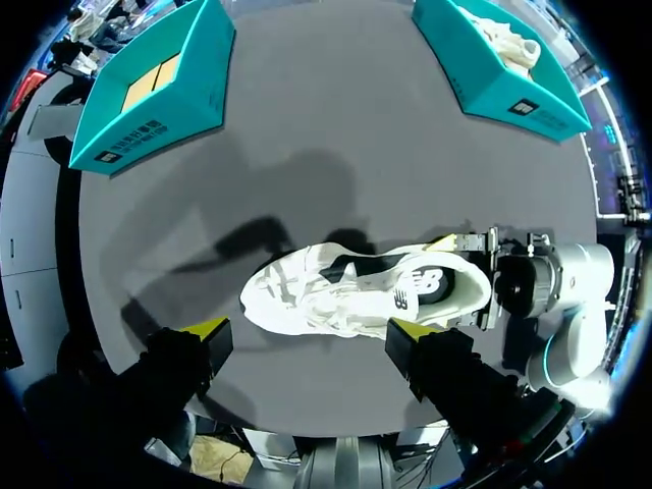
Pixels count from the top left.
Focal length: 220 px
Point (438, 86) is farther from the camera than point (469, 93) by 3.7 centimeters.
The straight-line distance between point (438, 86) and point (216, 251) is 46.6 centimeters.
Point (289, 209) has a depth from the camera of 29.2 centimeters.
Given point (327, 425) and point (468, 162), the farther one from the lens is point (327, 425).
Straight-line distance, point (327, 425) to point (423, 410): 19.2 centimeters.
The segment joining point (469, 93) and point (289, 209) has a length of 35.1 centimeters.
